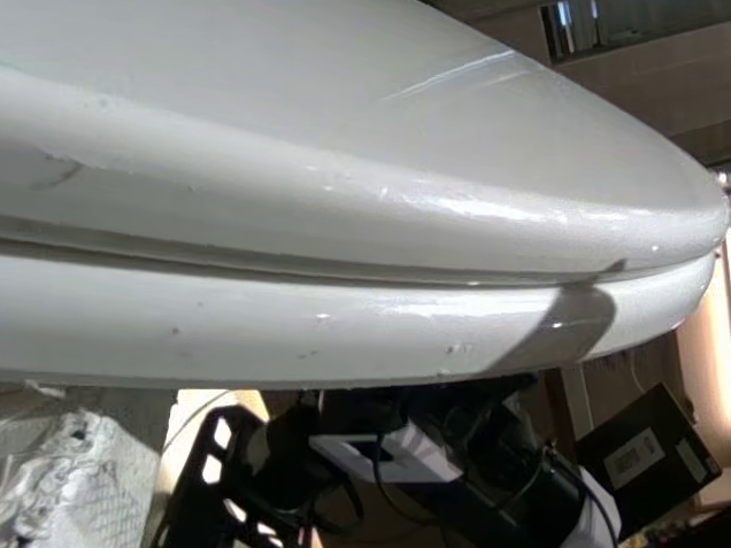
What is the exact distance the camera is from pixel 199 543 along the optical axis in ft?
2.15

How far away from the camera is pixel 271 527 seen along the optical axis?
2.382 ft

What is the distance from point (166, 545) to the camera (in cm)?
63.0

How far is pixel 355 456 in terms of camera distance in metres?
0.64
